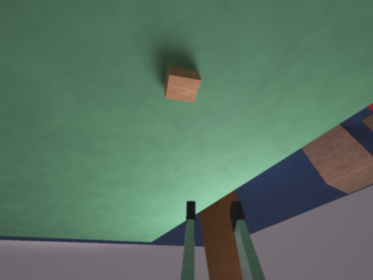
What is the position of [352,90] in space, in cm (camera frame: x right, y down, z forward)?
(36.4, -10.8, 38.7)

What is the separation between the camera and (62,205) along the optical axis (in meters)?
0.615

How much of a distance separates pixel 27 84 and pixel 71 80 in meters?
0.073

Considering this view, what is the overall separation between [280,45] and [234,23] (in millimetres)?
92

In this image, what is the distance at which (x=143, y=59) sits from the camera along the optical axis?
0.291 metres

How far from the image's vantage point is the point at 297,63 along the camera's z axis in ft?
1.073

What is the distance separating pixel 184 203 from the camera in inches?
28.29

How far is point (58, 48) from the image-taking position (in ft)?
0.876

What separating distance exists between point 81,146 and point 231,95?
35.9 centimetres

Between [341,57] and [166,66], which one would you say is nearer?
[166,66]

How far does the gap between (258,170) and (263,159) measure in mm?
60

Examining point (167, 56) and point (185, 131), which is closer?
point (167, 56)

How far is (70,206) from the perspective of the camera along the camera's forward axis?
0.624 m

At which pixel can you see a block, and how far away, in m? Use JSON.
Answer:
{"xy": [181, 84], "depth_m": 0.297}

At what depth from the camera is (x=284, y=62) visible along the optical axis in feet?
1.058

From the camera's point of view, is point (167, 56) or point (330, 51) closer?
point (167, 56)

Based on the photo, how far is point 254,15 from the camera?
26.3 centimetres

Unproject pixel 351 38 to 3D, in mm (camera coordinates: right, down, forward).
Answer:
(282, -173, 303)
